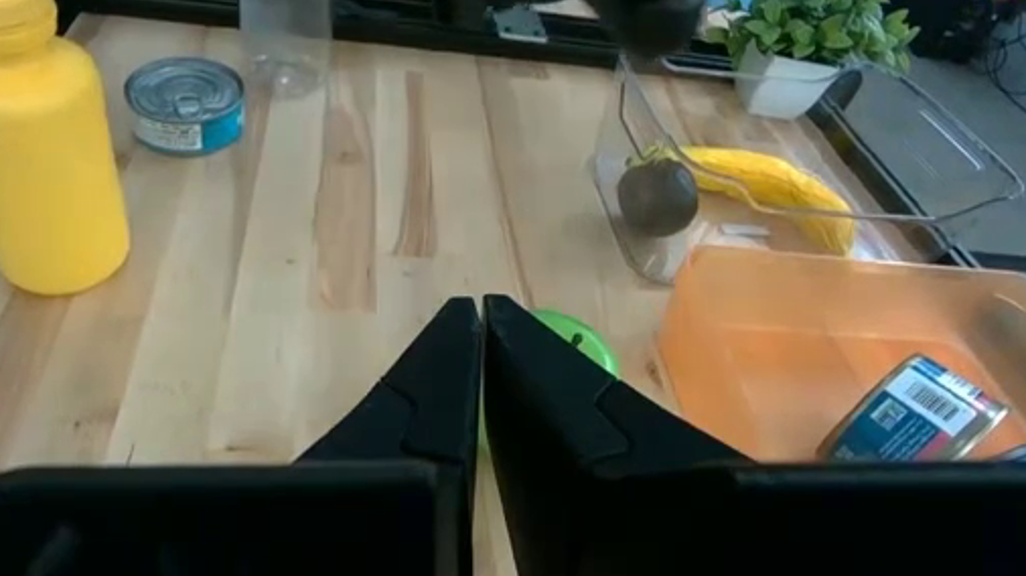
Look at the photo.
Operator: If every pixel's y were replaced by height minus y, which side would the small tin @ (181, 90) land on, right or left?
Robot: Left
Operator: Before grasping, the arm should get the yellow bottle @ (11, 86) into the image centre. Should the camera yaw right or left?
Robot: Left
